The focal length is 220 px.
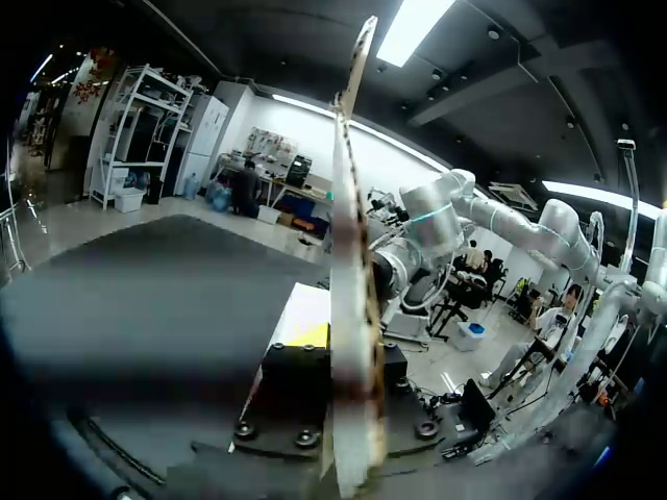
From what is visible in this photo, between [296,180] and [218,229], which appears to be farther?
[296,180]

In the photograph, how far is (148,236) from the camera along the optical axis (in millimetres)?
399

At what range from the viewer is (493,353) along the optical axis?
2.142 meters

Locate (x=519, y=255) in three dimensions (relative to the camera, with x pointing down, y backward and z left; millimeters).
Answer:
(337, -4851, -5481)

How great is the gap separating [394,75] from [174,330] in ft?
13.380

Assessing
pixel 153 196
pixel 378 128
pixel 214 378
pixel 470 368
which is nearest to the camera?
pixel 214 378

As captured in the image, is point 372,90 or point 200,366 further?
point 372,90

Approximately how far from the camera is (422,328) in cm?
178.8

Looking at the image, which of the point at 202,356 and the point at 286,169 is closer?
the point at 202,356

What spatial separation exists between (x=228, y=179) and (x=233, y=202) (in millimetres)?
766

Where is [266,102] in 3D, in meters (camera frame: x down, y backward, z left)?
(-3.310, -4.180, 1.608)

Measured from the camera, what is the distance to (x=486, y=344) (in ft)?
7.763

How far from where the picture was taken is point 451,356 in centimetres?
182.7

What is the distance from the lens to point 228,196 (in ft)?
11.076

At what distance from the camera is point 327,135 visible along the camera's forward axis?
4457mm

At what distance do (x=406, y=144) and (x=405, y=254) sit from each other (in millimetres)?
4636

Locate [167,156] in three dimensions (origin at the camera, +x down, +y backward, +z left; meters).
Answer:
(-1.357, -2.466, 2.596)

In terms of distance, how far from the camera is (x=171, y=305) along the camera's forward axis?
269mm

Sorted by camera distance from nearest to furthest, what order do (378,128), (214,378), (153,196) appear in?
1. (214,378)
2. (153,196)
3. (378,128)

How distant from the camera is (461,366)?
170.2cm

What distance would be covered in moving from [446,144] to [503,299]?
480.6cm

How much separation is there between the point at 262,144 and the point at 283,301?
4.887m

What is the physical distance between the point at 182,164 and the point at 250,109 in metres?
2.258
